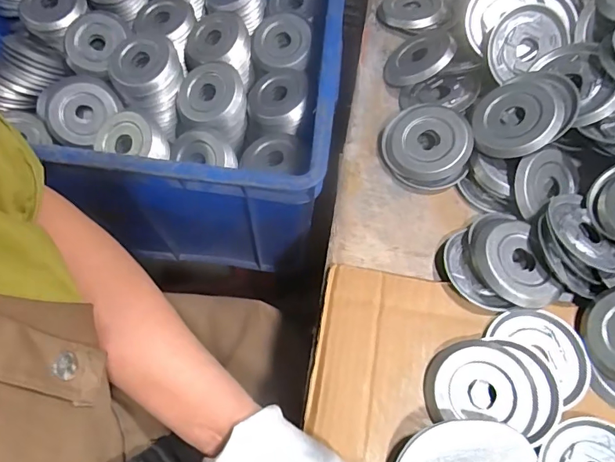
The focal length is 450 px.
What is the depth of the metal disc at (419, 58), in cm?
52.4
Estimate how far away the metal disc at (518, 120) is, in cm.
44.5
